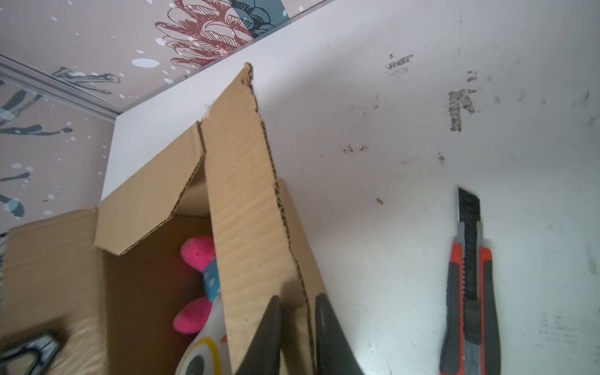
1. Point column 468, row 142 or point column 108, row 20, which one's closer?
point column 468, row 142
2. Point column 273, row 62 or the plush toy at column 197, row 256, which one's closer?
plush toy at column 197, row 256
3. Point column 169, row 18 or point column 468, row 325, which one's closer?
point column 468, row 325
